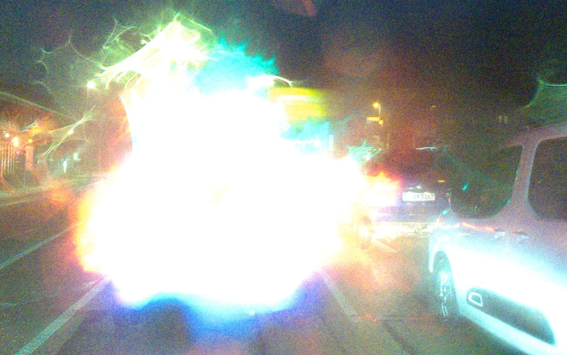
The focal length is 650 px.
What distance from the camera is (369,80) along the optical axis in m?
49.2

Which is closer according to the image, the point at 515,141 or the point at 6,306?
the point at 515,141

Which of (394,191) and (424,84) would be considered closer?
(394,191)

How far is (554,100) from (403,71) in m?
44.9

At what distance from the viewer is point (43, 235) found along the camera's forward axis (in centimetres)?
1268

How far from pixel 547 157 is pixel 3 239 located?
10.5 metres

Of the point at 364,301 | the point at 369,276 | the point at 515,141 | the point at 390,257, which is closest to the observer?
the point at 515,141

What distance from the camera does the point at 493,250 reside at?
5140 mm

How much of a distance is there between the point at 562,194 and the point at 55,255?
26.1ft

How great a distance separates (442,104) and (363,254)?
2836cm

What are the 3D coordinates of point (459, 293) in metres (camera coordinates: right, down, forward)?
(1.59, 1.00, 6.05)

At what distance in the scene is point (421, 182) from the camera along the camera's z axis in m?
10.8

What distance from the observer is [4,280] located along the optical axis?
8.03m

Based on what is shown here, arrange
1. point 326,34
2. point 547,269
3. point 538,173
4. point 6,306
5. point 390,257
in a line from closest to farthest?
point 547,269, point 538,173, point 6,306, point 390,257, point 326,34

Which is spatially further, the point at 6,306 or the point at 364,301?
the point at 364,301

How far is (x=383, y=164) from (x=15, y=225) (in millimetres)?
8733

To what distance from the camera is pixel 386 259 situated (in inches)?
418

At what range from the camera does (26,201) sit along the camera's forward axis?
2295 centimetres

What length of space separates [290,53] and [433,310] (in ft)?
144

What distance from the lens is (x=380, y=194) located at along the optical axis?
10785mm

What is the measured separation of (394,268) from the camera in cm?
988

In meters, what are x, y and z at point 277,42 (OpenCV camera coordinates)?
(-0.46, -9.68, 49.09)

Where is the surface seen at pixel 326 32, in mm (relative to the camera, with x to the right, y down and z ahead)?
(3204, -10363, 48890)
